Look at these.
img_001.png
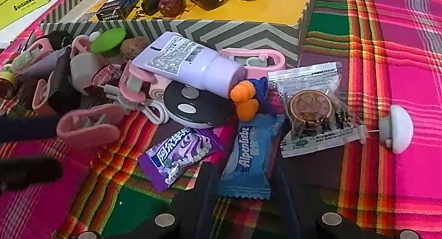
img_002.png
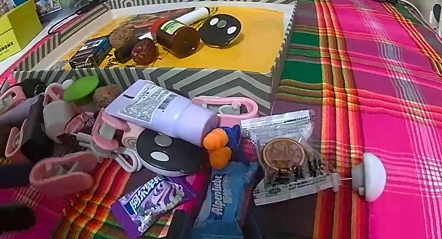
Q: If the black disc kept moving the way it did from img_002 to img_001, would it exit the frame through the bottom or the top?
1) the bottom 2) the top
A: 2) the top
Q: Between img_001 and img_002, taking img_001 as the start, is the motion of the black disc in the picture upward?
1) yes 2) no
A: 2) no
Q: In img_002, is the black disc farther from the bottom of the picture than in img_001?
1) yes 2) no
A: 2) no
